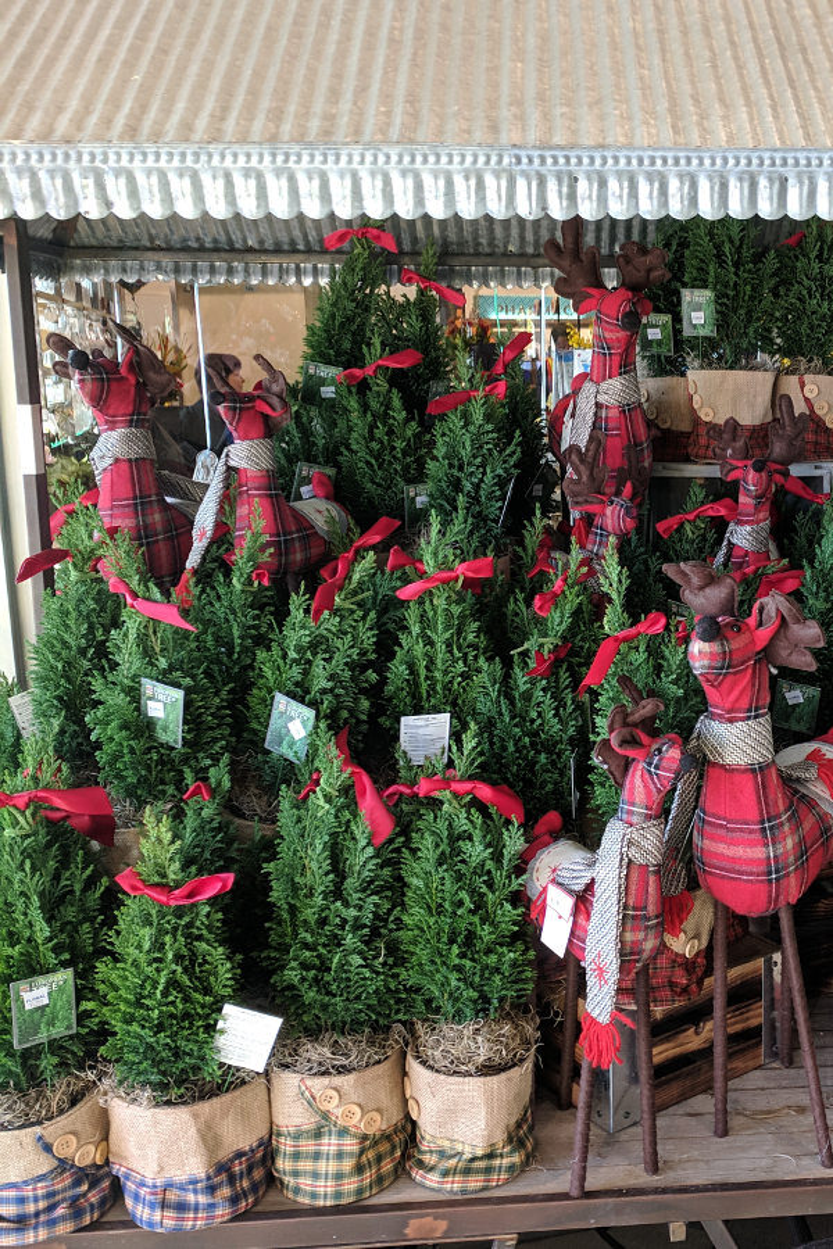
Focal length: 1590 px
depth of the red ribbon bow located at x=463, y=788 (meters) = 1.76
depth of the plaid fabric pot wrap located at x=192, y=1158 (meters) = 1.69
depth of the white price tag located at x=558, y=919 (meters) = 1.72
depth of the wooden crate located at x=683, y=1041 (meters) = 1.87
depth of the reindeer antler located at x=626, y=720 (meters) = 1.69
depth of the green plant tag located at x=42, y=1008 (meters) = 1.69
